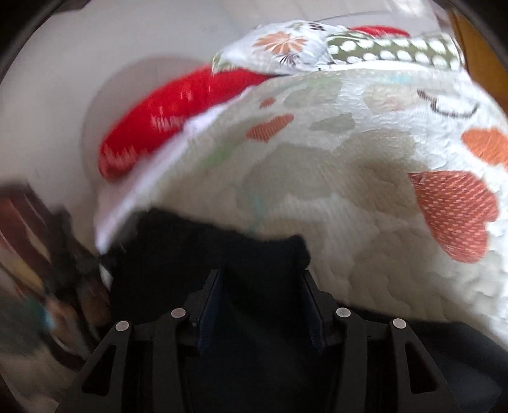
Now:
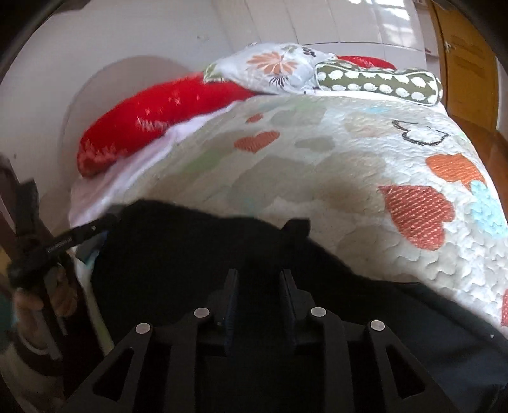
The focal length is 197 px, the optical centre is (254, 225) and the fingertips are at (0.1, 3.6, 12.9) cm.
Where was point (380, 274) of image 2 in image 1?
[404, 297]
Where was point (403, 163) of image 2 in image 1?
[435, 141]
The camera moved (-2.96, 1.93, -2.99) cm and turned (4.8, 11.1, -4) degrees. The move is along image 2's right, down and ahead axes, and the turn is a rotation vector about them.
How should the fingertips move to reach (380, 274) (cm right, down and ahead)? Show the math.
In image 1: (404, 297)
Lens distortion: too large to triangulate
Depth by eye: about 13.2 cm
Right of the camera: about 10.2 cm
Down from the camera: about 4.0 cm
Offset = (right, down, depth) - fingertips = (10.2, 4.0, 13.2) - (0.1, 3.6, 12.9) = (10.1, 0.4, 0.3) cm
Would closing now pinch that exact spot? no
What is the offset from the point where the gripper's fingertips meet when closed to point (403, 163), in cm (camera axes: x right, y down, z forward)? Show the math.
In image 1: (435, 141)
Lens distortion: too large to triangulate
Depth by eye: about 19.3 cm
Right of the camera: about 19.4 cm
Down from the camera: about -8.1 cm
Offset = (right, down, depth) - fingertips = (19.4, -8.1, 19.3) - (0.1, 3.6, 12.9) = (19.3, -11.7, 6.4) cm
Would closing now pinch that exact spot? no
